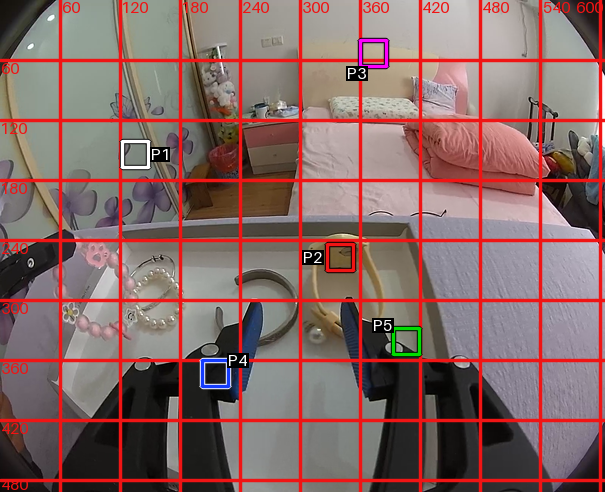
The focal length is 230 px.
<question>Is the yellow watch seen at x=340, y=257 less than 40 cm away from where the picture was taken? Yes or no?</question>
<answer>Yes</answer>
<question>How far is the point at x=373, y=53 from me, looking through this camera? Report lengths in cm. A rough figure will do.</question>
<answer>131 cm</answer>
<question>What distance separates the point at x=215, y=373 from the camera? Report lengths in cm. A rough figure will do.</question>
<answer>7 cm</answer>
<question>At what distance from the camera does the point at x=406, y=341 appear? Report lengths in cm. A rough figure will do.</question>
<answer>15 cm</answer>
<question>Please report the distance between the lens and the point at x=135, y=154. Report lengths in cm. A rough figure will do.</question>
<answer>103 cm</answer>
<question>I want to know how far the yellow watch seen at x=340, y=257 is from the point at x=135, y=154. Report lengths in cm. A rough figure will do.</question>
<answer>142 cm</answer>
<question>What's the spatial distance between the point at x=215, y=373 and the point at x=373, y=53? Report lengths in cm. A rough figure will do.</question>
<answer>208 cm</answer>
